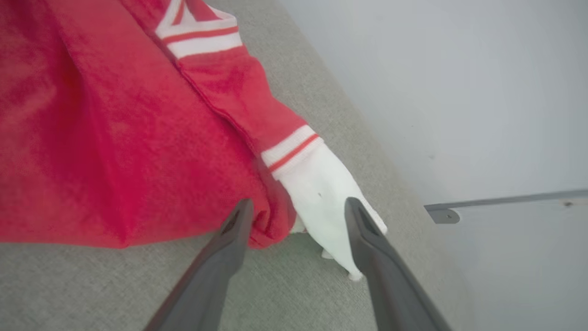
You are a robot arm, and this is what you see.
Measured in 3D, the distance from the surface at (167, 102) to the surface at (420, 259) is 30 cm.
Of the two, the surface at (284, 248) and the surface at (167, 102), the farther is the surface at (284, 248).
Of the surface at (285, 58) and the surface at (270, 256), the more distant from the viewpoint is the surface at (285, 58).
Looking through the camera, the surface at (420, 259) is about 27 cm away.
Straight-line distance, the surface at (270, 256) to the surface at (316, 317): 7 cm.
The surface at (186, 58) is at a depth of 13 cm.
